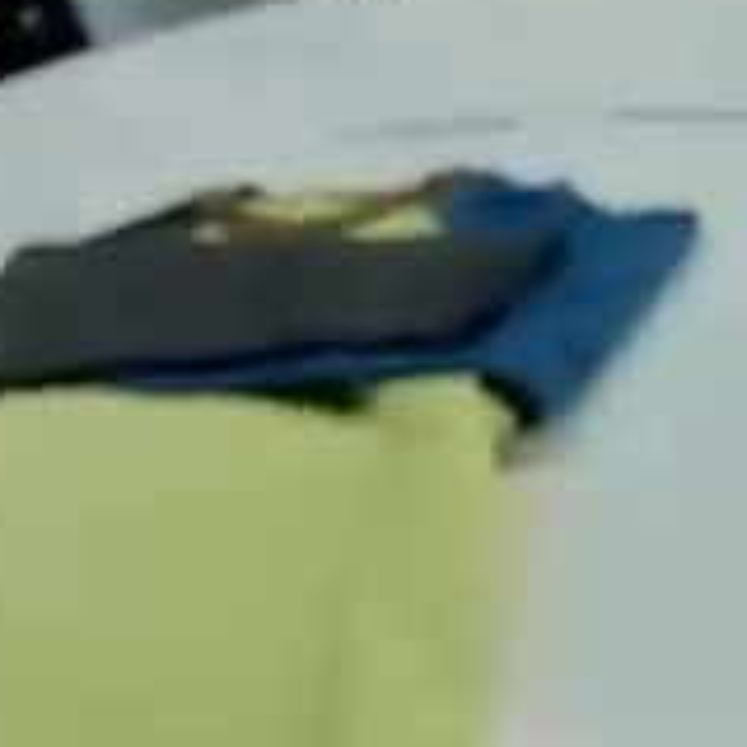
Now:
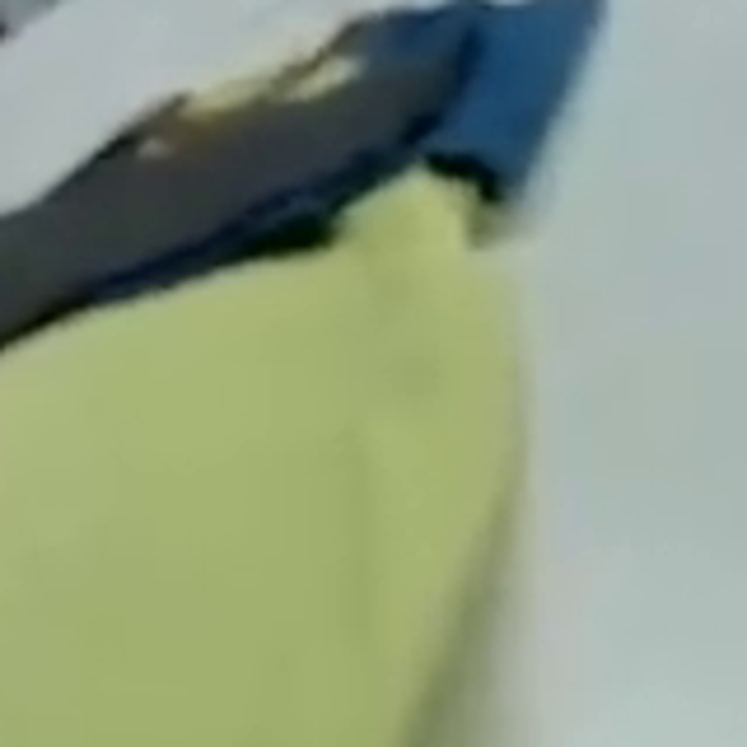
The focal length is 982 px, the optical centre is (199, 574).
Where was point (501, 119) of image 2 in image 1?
[561, 338]
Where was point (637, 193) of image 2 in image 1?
[673, 466]
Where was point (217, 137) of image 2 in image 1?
[276, 247]
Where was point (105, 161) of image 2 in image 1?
[158, 227]
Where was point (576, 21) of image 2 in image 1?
[663, 253]
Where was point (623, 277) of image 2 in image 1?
[636, 554]
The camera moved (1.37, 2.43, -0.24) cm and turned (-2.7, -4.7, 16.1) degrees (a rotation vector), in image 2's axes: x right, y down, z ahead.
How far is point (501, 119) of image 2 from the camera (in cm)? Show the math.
Match in image 1: (561, 338)
Lens distortion: too large to triangulate
Estimated depth ≈ 26.6 cm
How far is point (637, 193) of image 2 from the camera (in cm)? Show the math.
Match in image 1: (673, 466)
Lens distortion: too large to triangulate
Estimated depth ≈ 22.1 cm
